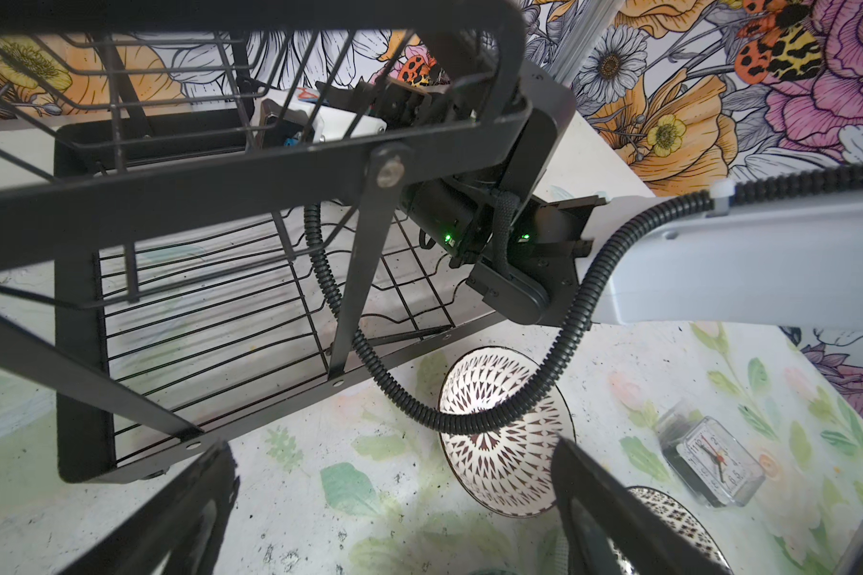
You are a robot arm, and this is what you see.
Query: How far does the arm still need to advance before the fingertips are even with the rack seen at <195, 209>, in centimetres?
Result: 1.2
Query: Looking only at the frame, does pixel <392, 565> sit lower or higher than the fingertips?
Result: Lower.
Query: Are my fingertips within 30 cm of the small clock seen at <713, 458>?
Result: No.
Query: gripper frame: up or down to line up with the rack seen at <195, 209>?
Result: up
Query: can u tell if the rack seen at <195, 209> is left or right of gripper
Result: left
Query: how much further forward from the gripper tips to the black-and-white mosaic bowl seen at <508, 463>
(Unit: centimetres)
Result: 11.9
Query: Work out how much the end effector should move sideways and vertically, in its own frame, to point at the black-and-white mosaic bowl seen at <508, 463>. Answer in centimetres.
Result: right 10.1; down 17.1
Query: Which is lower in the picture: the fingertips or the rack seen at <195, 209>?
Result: The fingertips.
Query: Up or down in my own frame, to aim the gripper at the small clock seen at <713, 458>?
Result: down
